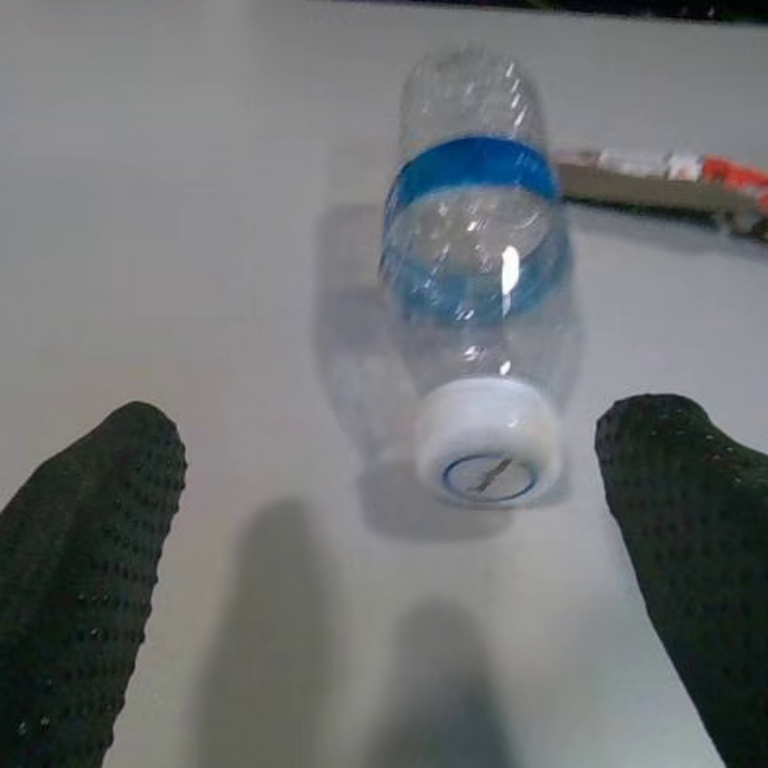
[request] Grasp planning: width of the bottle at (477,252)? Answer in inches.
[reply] Roughly 1.9 in.
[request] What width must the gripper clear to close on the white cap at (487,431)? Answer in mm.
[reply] Approximately 27 mm.
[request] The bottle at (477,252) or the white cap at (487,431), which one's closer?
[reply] It's the white cap.
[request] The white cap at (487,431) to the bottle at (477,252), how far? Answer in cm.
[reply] Estimated: 5.2 cm.
